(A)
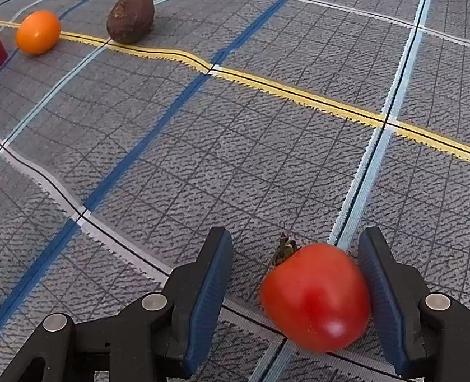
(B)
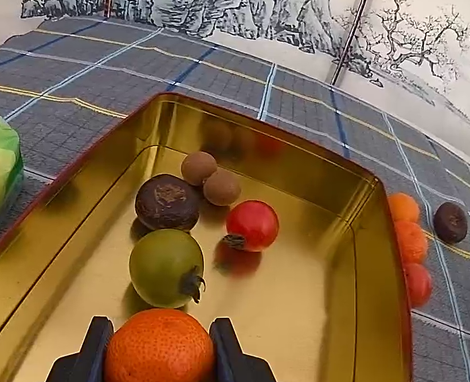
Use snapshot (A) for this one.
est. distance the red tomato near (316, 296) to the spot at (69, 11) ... 33.8 centimetres
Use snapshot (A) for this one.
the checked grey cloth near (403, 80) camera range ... 16.8 centimetres
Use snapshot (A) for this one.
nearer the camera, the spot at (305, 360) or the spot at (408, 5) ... the spot at (305, 360)
